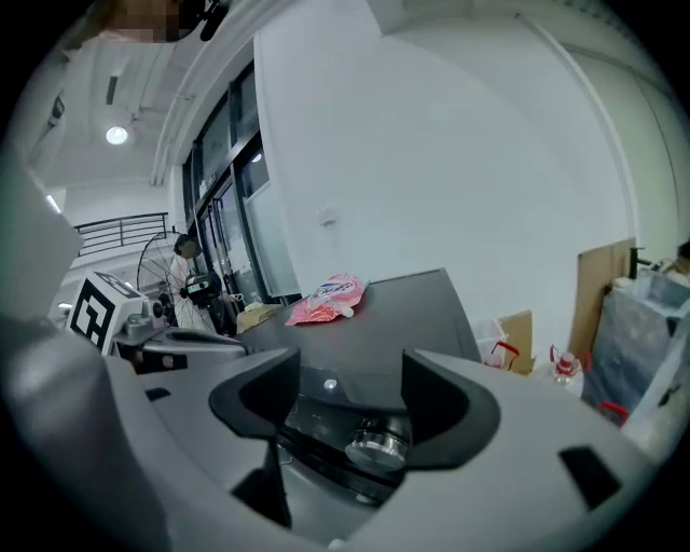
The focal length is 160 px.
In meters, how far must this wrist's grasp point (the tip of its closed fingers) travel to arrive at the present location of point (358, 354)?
0.124

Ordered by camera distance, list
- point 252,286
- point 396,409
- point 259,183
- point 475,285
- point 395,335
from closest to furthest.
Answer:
point 396,409, point 395,335, point 475,285, point 259,183, point 252,286

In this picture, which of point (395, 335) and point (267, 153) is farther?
point (267, 153)

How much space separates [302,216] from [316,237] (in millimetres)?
182

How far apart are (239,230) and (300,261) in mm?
1452

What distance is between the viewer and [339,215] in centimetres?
90.7

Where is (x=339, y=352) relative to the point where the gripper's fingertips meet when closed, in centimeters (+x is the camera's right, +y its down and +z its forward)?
(-0.9, 6.6, 12.7)

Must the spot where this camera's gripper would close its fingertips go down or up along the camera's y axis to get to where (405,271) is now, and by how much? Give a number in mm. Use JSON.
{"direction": "up", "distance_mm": 67}

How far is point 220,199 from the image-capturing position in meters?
2.021

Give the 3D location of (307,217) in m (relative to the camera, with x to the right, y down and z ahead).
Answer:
(-0.271, -0.366, 1.005)

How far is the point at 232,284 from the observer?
220.8cm

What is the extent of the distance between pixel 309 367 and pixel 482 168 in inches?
37.72

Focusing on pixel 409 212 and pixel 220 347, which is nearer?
pixel 220 347

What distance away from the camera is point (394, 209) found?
0.770 metres

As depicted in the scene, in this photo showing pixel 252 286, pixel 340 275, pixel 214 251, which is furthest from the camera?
pixel 214 251

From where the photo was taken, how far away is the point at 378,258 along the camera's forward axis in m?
0.866

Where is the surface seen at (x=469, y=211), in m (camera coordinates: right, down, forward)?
(0.547, -0.283, 0.620)

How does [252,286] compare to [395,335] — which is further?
[252,286]

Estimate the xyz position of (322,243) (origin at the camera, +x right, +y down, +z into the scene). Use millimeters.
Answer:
(-167, -192, 999)

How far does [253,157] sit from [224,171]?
562 millimetres

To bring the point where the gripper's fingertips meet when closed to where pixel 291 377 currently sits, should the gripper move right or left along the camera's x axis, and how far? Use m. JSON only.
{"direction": "left", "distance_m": 0.023}

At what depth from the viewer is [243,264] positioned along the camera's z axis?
79.26 inches

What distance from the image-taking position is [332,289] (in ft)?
1.512

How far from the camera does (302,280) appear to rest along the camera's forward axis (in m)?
1.143

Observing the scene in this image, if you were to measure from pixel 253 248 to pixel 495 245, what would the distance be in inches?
87.89

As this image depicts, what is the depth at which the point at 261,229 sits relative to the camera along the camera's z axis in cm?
172.5

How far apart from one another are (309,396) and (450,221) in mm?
820
